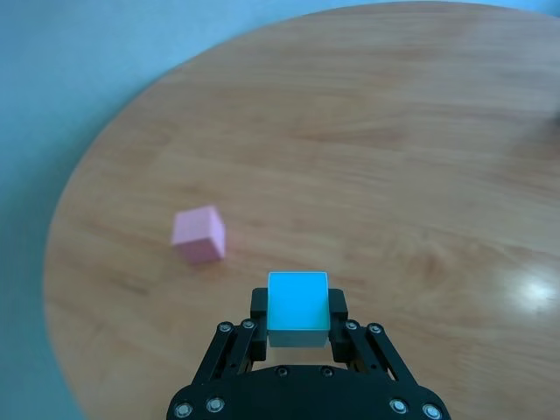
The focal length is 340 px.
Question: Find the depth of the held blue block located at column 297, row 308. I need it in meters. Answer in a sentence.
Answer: From the viewpoint of this photo, the held blue block located at column 297, row 308 is 0.163 m away.

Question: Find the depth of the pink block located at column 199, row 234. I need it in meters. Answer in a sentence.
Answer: From the viewpoint of this photo, the pink block located at column 199, row 234 is 0.248 m away.

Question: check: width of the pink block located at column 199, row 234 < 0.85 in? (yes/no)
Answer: No

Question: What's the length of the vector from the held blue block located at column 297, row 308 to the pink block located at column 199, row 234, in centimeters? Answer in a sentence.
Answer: Measured in 3D, the distance from the held blue block located at column 297, row 308 to the pink block located at column 199, row 234 is 11.1 cm.

